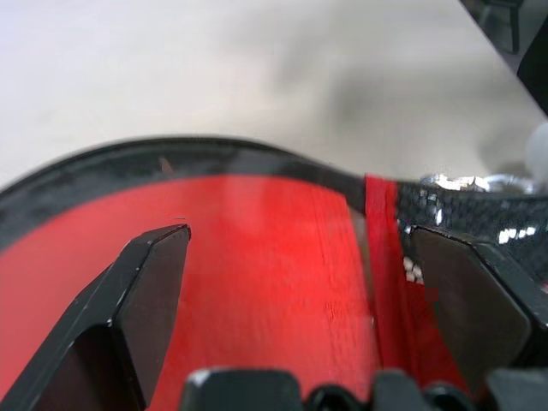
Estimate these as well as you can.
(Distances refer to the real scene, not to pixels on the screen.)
What's the straight distance from the point at (x=64, y=173) over to the point at (x=54, y=178)?
=> Approximately 0.5 centimetres
Quick one: how much further out is the point at (x=54, y=178) than the point at (x=150, y=286)?
=> Approximately 8.1 centimetres
Depth to the point at (x=380, y=196), please.
=> Approximately 13.0 centimetres
